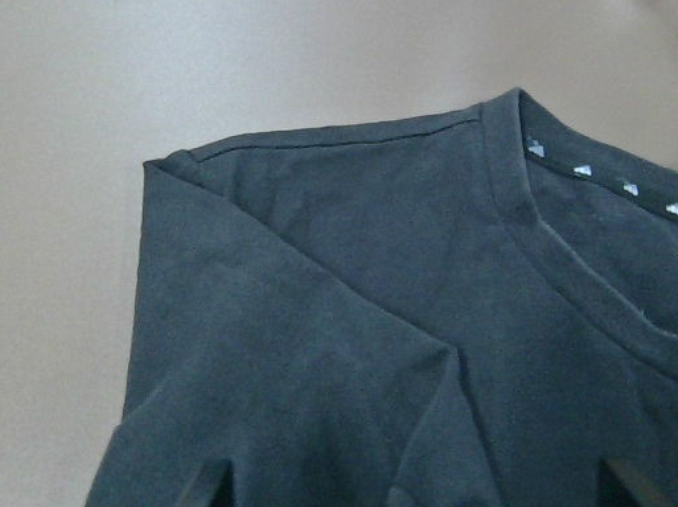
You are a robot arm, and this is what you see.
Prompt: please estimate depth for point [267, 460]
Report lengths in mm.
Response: About 185 millimetres.

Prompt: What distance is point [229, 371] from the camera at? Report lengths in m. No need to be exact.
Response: About 0.20 metres.

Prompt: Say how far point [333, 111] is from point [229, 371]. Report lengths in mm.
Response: About 117 millimetres.

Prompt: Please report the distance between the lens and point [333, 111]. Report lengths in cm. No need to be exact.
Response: About 26 centimetres.

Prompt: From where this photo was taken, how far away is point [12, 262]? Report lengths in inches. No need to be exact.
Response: About 9 inches.

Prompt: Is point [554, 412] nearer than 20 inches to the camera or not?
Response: Yep.

